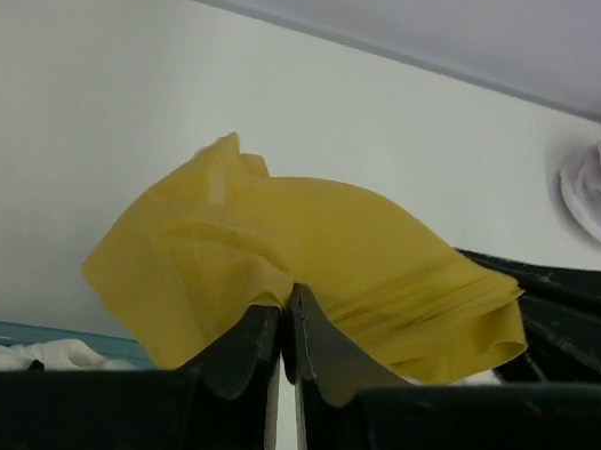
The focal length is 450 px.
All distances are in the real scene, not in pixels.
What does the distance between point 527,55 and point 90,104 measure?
66.1 cm

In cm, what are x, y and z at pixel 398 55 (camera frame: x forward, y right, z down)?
(71.3, 15.3, -26.6)

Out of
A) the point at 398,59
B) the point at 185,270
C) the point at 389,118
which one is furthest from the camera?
the point at 398,59

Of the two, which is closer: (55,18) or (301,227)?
(301,227)

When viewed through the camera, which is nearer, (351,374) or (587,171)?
(351,374)

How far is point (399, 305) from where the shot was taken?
6.01 inches

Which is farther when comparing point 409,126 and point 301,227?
point 409,126

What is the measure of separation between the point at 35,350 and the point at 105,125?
26.7 cm

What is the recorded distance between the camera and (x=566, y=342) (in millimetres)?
144

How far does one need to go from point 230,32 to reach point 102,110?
0.209 metres

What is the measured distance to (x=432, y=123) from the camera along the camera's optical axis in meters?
0.683

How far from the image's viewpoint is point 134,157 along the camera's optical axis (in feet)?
1.604

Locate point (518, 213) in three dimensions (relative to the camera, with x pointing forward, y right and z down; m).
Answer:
(0.690, 0.331, -0.018)

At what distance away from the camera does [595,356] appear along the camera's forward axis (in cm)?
13.6

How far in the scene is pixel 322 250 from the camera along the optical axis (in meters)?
0.159

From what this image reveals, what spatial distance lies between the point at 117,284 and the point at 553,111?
0.859 meters

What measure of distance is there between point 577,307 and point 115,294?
0.163 m

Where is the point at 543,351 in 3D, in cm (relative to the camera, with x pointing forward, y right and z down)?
(15.6, 8.4, 4.4)

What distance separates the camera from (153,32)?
55.2 cm

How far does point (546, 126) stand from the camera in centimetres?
79.0

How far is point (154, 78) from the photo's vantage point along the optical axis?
0.531 meters

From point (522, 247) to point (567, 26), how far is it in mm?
334

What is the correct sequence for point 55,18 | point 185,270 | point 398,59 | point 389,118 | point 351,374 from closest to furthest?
point 351,374 < point 185,270 < point 55,18 < point 389,118 < point 398,59
